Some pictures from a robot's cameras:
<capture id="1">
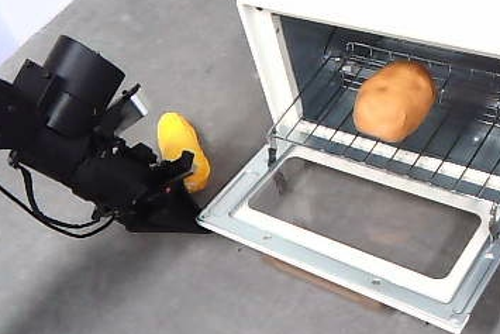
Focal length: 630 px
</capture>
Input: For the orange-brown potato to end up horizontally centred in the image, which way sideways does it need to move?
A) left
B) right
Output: A
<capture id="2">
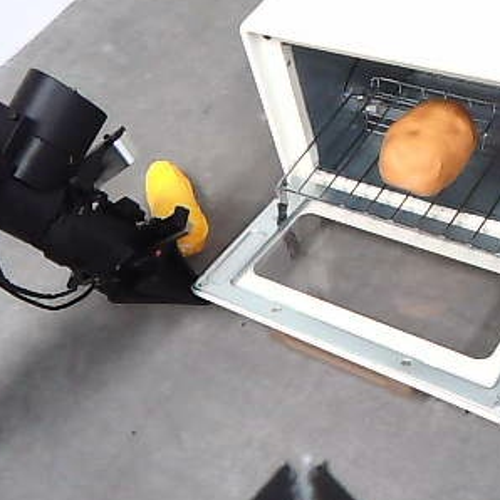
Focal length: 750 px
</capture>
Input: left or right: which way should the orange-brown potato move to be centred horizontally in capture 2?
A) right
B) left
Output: B
